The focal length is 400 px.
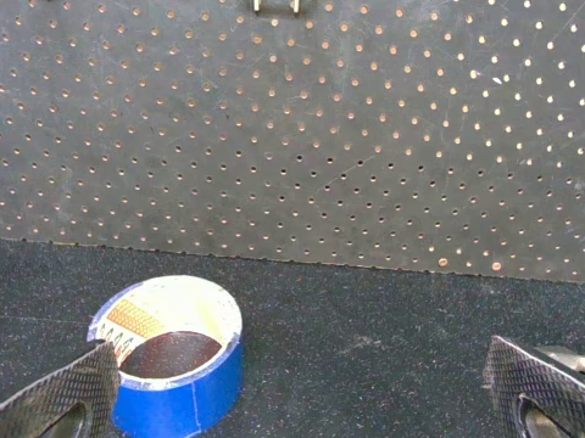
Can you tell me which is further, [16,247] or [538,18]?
[16,247]

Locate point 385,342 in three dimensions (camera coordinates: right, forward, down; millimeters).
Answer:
(70, 298, 93)

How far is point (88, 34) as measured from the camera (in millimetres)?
305

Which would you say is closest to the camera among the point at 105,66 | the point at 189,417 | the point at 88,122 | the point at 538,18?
the point at 189,417

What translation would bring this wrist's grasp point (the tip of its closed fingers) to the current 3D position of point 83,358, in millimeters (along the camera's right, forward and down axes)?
(-47, -15, -2)

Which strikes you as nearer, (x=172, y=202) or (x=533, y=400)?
(x=533, y=400)

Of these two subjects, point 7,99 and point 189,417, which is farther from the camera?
point 7,99

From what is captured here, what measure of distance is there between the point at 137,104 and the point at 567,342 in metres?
0.392

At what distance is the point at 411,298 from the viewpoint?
341 millimetres

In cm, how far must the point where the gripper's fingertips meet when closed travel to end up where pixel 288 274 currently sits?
26.6

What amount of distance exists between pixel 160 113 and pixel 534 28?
0.952 ft

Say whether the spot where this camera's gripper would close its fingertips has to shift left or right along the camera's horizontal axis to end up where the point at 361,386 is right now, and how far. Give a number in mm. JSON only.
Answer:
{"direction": "right", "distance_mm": 43}

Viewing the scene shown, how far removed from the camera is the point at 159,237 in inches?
14.96

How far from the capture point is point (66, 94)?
0.327 m

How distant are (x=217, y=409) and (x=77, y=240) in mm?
240

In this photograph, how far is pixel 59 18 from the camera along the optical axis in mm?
302

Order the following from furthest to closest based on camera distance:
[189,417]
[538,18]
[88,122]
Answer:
[88,122] > [538,18] > [189,417]

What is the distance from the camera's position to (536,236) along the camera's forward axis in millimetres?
351

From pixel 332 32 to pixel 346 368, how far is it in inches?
9.53

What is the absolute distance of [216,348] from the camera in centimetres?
28.8

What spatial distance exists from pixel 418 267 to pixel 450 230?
0.046 metres

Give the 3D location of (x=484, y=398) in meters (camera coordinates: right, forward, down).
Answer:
(0.128, 0.260, 0.120)

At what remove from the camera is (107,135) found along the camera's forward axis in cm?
34.0

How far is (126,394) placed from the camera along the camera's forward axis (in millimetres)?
208

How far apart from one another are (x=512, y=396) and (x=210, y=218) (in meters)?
0.310

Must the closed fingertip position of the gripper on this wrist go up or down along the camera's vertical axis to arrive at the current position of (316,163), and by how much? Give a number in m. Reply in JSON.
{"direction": "up", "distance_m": 0.078}

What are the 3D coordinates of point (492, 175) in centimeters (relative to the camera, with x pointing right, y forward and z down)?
(16.9, 33.0, -3.6)
